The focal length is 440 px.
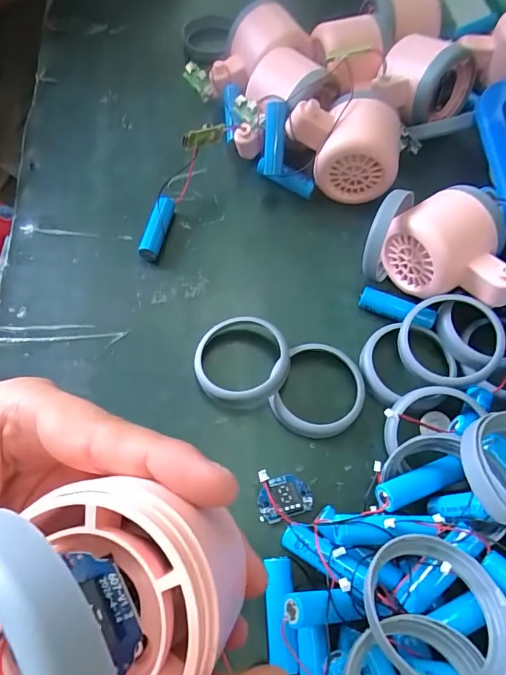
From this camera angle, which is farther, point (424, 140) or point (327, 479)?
point (424, 140)

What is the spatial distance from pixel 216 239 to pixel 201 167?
0.231ft

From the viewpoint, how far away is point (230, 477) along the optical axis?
0.364ft

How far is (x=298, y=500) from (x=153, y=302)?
0.157 m

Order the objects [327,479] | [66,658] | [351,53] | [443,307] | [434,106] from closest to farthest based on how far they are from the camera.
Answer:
1. [66,658]
2. [327,479]
3. [443,307]
4. [351,53]
5. [434,106]

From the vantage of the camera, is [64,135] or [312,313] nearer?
[312,313]

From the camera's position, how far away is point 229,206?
0.342 m

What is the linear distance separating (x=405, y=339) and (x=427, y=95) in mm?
197

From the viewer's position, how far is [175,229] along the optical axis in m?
0.328

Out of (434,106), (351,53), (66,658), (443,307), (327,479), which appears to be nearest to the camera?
(66,658)

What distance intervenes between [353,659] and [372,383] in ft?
0.481

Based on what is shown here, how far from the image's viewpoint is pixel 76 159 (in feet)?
1.172

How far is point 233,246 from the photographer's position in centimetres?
32.3

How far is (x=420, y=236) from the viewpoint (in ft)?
0.878

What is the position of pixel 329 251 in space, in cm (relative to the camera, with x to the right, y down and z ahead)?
(5.6, -6.2, 32.5)

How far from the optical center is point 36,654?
64 millimetres

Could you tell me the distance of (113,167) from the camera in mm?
361

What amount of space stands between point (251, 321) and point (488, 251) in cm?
14.9

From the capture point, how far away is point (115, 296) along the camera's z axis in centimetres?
29.8

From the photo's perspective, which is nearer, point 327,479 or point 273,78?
point 327,479

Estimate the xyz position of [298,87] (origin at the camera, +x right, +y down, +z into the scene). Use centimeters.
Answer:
(3.2, -18.0, 32.4)

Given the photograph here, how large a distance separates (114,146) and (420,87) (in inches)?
9.59

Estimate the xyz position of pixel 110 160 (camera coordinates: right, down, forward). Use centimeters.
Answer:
(-11.7, -14.5, 36.2)
